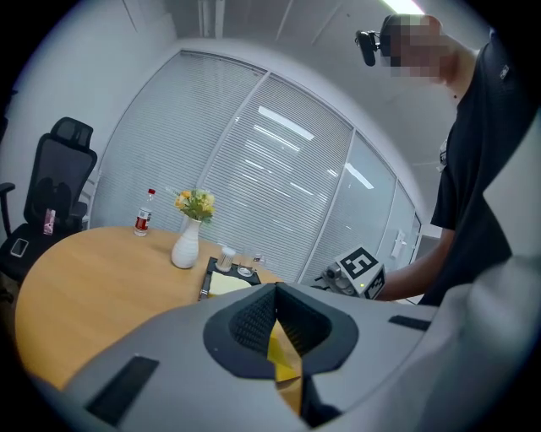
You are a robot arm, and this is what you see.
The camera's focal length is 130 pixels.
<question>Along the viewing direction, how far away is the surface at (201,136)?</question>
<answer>82.0 centimeters.</answer>
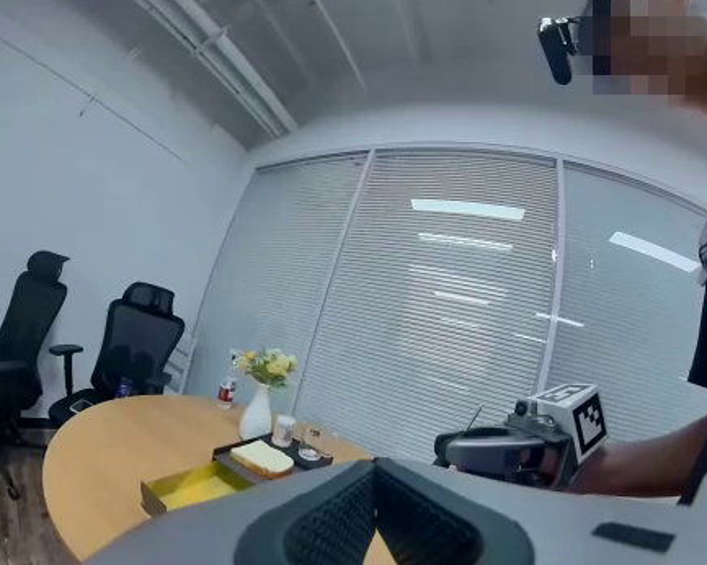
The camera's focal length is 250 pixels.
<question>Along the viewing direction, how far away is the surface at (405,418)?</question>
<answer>95.3 centimeters.</answer>
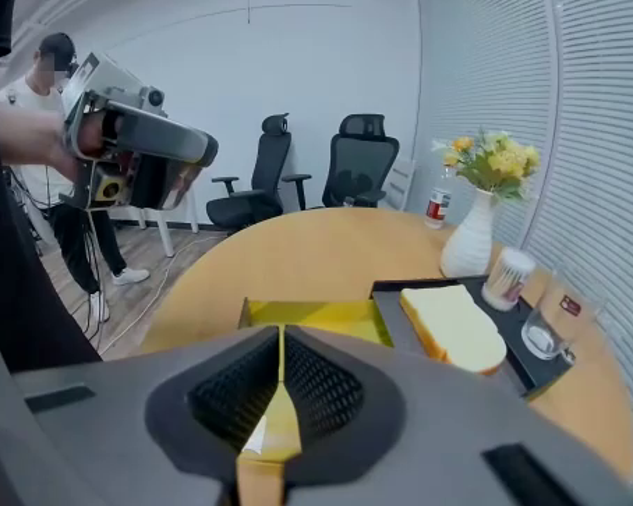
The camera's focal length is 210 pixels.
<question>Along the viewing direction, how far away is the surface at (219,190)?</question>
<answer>186.9 centimeters.</answer>
